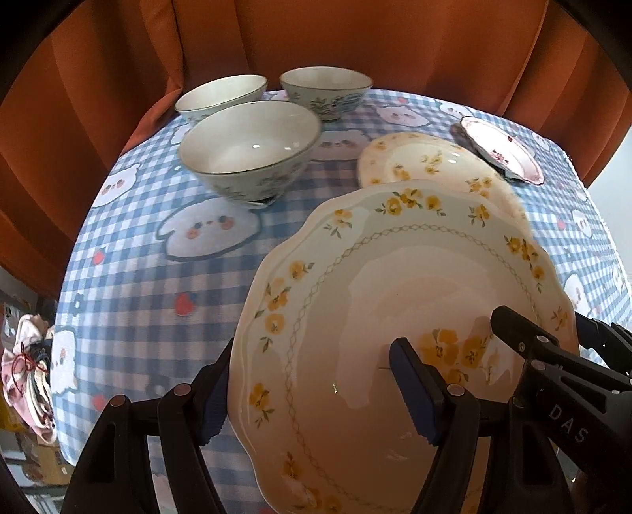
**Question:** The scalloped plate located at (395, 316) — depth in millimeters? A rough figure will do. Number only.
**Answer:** 125

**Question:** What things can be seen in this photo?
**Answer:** There are three bowls, three plates, a checked tablecloth, an orange-brown curtain, black gripper parts and some cloth items at the lower left.

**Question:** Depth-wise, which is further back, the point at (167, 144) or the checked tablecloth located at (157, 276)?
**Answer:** point at (167, 144)

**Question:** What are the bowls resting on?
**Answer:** The bowls are on the table covered with the checked cloth.

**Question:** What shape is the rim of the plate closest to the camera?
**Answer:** Round with a wavy, scalloped edge

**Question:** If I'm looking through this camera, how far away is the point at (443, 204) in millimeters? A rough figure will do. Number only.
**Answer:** 130

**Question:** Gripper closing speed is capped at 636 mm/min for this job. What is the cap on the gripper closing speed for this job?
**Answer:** The gripper closing speed is capped at 636 mm/min.

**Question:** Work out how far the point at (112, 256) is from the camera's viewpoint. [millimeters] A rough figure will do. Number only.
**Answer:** 200

